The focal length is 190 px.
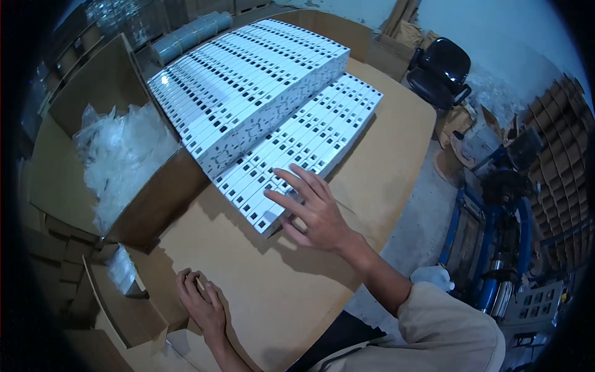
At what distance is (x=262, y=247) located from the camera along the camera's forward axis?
1.249 ft

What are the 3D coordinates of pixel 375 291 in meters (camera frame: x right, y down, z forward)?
(0.128, 0.233, 0.305)

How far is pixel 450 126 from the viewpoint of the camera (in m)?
1.430

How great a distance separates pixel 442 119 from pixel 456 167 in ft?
1.610

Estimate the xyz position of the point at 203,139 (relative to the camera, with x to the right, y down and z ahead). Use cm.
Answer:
(-18.4, -5.9, 28.7)

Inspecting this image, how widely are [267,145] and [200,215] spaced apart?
0.761 feet

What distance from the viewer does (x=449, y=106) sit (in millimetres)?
1411

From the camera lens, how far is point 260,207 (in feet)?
1.113

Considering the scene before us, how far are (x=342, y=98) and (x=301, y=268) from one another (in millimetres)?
441

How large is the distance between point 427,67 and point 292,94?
72.85 inches

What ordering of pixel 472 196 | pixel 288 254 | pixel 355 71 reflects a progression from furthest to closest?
pixel 472 196 → pixel 355 71 → pixel 288 254

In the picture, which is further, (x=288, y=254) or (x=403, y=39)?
(x=403, y=39)

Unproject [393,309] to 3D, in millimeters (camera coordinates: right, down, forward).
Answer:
(172, 282, 291)

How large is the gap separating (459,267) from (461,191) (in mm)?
682

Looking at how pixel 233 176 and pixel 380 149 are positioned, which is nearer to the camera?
pixel 233 176

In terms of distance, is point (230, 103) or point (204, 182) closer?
point (230, 103)

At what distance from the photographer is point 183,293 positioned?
0.869 ft

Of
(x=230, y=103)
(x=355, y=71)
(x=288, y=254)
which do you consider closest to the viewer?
(x=230, y=103)

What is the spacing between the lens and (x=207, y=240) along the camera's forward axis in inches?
14.41

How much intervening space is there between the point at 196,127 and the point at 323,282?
40.2cm

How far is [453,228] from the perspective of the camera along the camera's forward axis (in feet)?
3.824

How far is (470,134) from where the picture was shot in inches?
49.55

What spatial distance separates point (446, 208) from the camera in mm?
1257
